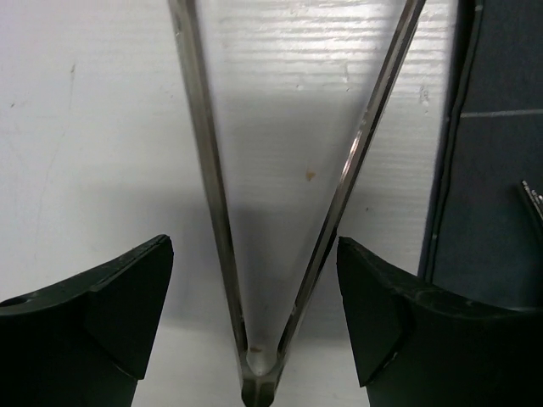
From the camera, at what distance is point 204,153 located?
153 millimetres

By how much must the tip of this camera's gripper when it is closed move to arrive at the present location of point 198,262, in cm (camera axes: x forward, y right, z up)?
(2.3, -2.9, -1.2)

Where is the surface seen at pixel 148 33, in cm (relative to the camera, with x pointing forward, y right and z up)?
(14.0, -4.9, 7.3)

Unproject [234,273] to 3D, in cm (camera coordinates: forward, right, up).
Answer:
(17.1, -1.6, -3.4)

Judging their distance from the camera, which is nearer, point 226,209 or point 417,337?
point 417,337

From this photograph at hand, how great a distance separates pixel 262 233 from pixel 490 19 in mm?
121

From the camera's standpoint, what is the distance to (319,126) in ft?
0.46

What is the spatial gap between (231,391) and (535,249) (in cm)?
17.3

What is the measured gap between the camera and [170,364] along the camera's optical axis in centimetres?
19.9

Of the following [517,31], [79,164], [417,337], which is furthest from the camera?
[79,164]

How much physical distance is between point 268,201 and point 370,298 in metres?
0.07

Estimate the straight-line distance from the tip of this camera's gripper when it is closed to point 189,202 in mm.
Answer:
39

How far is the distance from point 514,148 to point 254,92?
10.5 cm

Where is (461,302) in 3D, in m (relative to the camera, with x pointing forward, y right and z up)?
(0.076, 0.045, -0.022)

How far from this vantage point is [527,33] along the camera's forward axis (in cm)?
11.5

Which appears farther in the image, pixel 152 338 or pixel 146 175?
pixel 146 175

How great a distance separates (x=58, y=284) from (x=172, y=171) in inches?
3.07

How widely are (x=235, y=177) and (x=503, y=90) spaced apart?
111 millimetres

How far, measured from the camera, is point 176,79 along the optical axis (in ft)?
0.47

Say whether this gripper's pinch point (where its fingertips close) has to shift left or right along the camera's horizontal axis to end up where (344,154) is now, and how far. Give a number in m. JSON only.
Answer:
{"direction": "right", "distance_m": 0.039}

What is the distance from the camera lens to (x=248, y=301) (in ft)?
0.57

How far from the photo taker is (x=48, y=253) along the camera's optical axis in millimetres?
187

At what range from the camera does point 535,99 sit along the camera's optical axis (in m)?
0.12

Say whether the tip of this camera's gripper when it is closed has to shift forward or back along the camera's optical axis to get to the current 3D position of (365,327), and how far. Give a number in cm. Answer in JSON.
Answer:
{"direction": "back", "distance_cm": 4.4}

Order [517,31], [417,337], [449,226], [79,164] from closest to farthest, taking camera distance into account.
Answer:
[417,337] → [517,31] → [449,226] → [79,164]

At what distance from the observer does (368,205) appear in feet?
0.48

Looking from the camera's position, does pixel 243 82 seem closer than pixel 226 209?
Yes
